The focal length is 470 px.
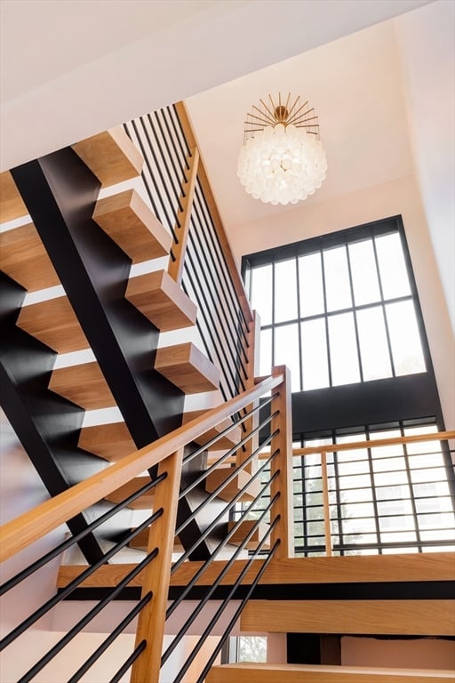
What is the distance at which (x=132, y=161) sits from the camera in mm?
1785

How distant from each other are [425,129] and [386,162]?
232 cm

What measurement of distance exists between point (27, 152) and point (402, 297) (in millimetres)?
5043

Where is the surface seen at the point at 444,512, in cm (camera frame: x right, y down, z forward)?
(168, 132, 361)

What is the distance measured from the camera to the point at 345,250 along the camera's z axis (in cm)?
634

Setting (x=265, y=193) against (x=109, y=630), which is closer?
(x=109, y=630)

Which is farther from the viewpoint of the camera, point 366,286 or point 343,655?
point 366,286

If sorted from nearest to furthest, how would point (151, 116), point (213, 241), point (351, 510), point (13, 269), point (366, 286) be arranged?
point (13, 269) < point (151, 116) < point (213, 241) < point (351, 510) < point (366, 286)

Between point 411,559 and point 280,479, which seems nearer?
point 411,559

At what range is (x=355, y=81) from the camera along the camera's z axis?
5.54 m

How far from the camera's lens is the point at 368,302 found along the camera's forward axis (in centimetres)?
573

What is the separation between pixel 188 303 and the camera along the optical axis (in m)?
2.06

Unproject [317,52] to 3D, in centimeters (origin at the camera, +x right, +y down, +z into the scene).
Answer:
(104, -332, 537)

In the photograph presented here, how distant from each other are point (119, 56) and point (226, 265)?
203 centimetres

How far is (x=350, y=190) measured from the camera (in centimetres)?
652

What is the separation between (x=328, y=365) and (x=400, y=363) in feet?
2.63

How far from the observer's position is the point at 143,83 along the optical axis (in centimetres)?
109

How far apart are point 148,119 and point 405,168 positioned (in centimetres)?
487

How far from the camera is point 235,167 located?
254 inches

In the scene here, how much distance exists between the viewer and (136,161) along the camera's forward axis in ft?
5.93

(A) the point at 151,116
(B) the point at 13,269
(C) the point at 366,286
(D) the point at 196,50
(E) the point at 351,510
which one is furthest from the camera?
(C) the point at 366,286

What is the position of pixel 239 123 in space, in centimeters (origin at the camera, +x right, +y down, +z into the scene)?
(15, -281, 602)

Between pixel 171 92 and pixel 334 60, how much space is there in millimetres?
5213
